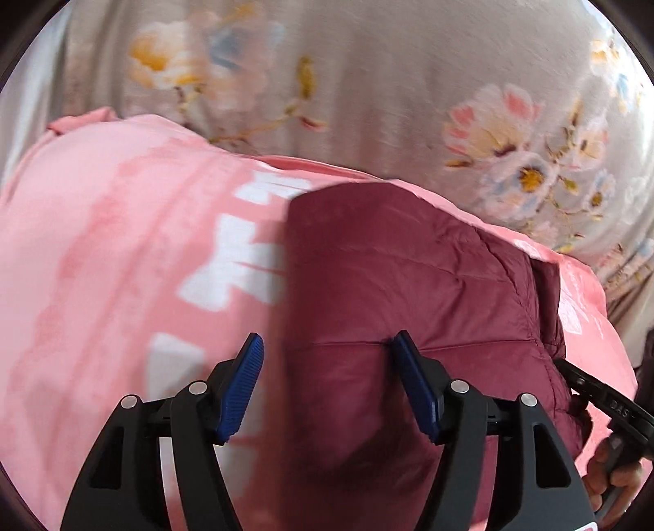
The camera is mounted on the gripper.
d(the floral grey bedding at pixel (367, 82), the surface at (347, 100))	4 centimetres
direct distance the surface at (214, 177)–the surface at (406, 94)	29 centimetres
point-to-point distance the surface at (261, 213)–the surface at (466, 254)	21 centimetres
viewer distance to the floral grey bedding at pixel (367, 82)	27 centimetres
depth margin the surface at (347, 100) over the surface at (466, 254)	12 centimetres
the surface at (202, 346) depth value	15 centimetres
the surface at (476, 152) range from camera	34 centimetres
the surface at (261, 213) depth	27 centimetres
